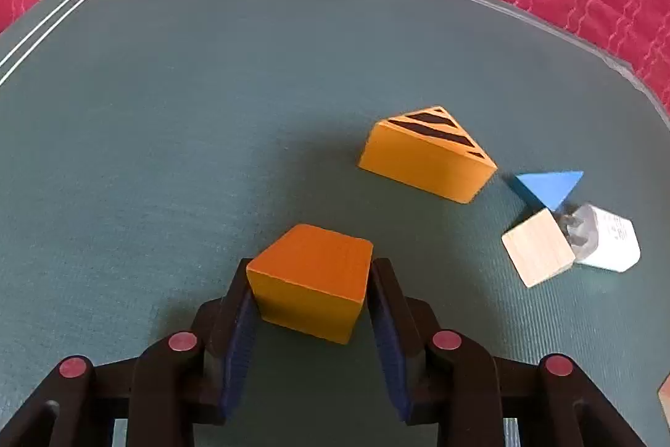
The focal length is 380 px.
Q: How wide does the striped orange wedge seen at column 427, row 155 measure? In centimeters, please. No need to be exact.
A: 4 cm.
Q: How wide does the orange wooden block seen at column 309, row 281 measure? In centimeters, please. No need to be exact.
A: 3 cm.
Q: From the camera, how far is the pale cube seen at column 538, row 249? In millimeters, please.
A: 160 mm.
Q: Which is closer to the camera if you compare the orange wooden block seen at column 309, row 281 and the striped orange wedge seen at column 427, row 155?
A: The orange wooden block.
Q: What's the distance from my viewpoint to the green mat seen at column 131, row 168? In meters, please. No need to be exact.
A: 0.15 m.
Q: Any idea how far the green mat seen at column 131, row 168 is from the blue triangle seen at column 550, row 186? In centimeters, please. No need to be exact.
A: 20 cm.
